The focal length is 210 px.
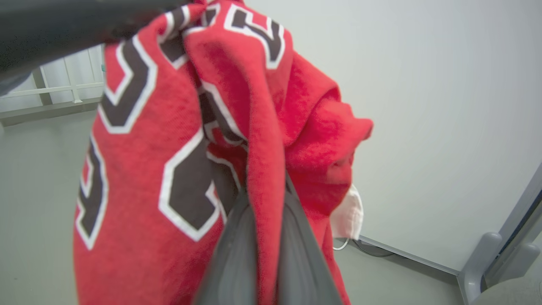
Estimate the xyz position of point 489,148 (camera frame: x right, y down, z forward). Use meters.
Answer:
(0.514, -0.009, 0.459)

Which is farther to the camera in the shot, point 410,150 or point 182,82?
point 410,150

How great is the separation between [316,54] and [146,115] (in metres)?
0.606

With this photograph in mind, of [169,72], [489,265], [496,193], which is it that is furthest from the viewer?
[489,265]

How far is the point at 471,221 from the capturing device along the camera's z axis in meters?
0.528

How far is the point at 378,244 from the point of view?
2.252 feet

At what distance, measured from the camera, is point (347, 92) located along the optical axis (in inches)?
22.64

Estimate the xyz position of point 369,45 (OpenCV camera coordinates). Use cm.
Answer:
(25.1, -26.8, 51.3)

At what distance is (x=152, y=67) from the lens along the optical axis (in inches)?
2.54

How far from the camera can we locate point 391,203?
62.0cm

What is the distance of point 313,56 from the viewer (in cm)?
58.7

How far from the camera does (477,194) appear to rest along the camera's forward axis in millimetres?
501

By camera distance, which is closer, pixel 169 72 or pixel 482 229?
pixel 169 72

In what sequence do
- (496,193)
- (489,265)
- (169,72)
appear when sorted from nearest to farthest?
1. (169,72)
2. (496,193)
3. (489,265)

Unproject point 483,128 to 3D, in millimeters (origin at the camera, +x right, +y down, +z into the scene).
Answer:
(492, -54, 453)

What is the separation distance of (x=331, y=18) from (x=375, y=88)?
0.215 m

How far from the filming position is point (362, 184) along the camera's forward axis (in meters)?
0.645

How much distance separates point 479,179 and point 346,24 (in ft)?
1.671

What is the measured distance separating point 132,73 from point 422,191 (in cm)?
69.9

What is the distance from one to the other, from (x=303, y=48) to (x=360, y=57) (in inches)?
6.28

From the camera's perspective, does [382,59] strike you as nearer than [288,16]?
Yes

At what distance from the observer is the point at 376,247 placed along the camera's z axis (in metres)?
0.754

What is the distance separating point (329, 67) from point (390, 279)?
682mm
